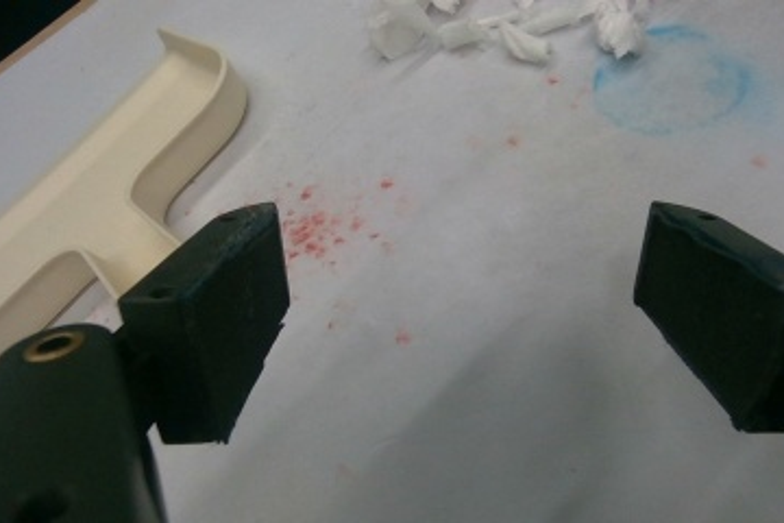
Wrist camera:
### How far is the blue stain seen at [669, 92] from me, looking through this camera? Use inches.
5.9 in, roughly.

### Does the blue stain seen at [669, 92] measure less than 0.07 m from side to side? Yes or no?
Yes

